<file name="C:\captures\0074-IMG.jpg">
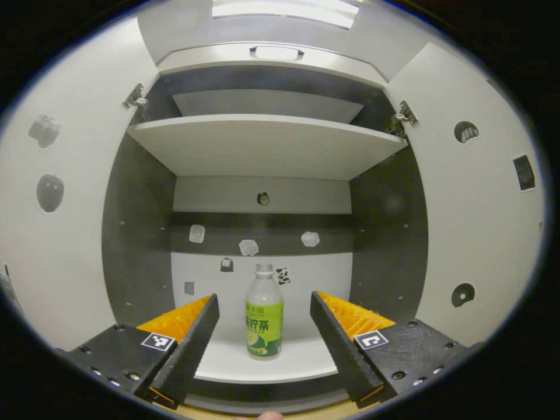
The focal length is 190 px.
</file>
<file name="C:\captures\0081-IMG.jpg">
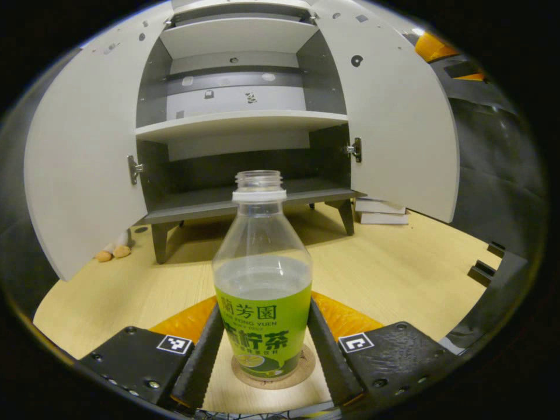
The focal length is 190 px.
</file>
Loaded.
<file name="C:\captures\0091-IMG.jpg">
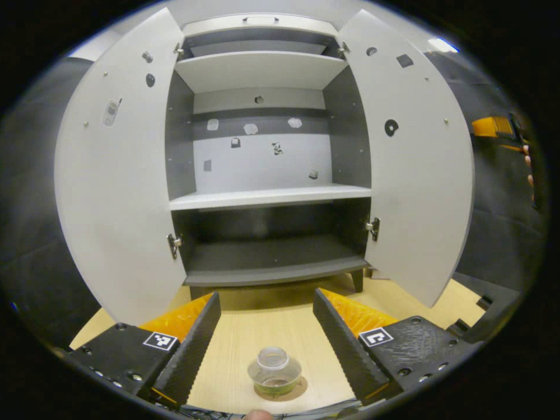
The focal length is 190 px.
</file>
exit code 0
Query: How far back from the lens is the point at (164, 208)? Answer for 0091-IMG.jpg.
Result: 30.5 cm
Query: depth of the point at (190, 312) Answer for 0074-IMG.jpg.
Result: 10.6 cm
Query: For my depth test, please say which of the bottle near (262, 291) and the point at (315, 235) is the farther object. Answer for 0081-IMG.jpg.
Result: the point at (315, 235)
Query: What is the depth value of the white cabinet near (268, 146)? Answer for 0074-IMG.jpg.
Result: 31.0 cm
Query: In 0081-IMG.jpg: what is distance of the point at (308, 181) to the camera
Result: 49.4 cm
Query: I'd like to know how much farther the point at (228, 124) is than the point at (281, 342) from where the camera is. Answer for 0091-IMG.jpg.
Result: 24.4 cm
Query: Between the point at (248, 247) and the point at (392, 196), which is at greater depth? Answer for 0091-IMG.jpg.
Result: the point at (248, 247)
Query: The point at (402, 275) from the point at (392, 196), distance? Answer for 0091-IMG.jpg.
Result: 17.3 cm
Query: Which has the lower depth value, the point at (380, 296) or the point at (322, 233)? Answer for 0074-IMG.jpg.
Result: the point at (380, 296)
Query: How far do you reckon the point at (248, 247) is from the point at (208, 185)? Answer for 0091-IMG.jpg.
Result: 27.2 cm
